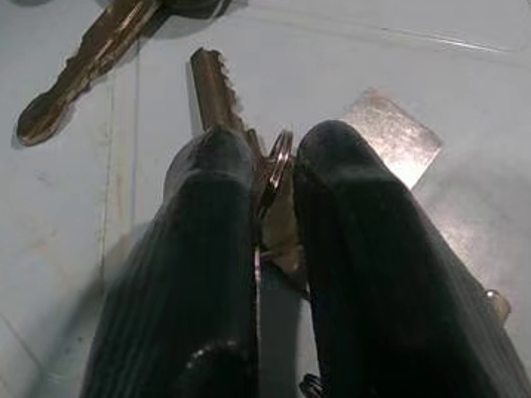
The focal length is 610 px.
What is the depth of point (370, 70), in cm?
13.9
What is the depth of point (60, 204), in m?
0.108
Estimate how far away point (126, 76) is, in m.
0.129
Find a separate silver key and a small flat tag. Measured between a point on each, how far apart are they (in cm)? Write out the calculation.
Separate silver key: at (214, 86), depth ~ 12.7 cm
Small flat tag: at (392, 131), depth ~ 12.9 cm
Offset in the image plane ~ 3.9 cm
Depth offset = 12.9 - 12.7 = 0.2 cm
Distance = sqrt(offset in the image plane**2 + depth offset**2) = sqrt(3.9**2 + 0.2**2) = 3.9 cm
